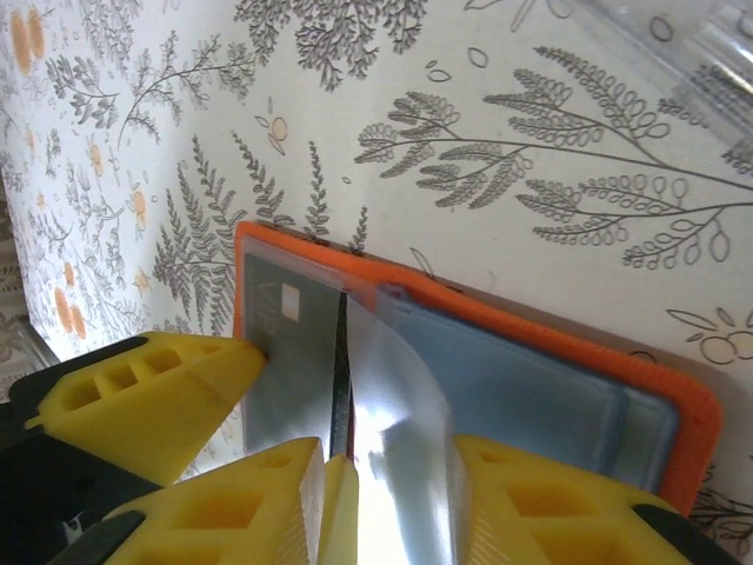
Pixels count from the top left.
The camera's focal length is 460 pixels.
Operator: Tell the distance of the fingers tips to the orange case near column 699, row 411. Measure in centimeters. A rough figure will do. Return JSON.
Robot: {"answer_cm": 6}
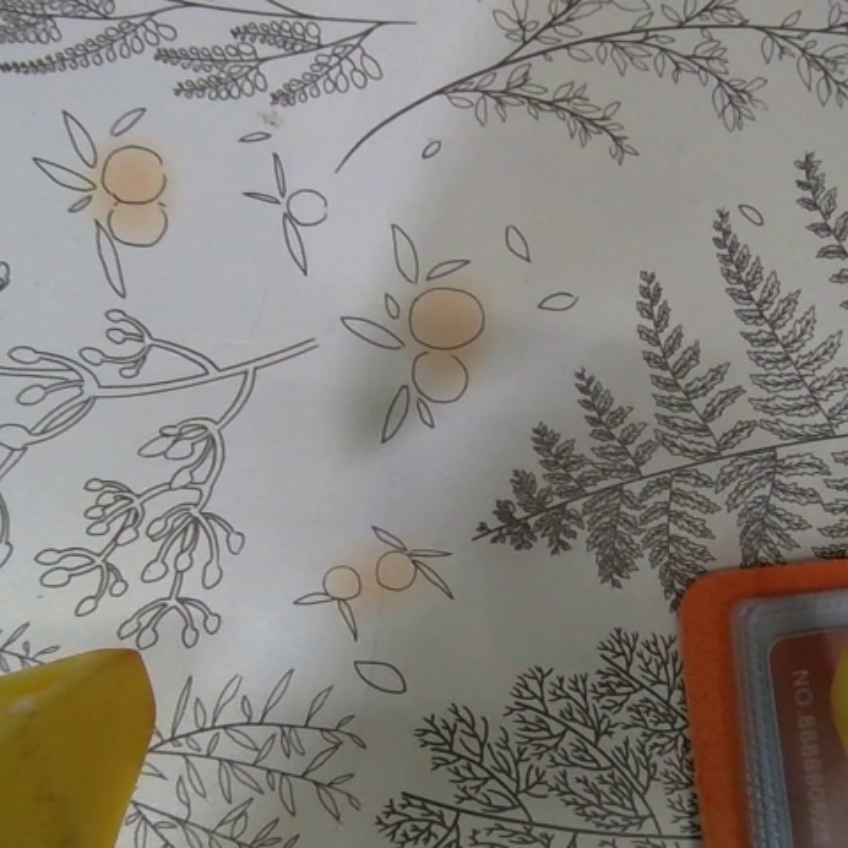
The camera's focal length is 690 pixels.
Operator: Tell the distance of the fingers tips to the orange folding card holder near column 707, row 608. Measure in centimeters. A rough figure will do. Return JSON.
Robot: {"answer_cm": 4}
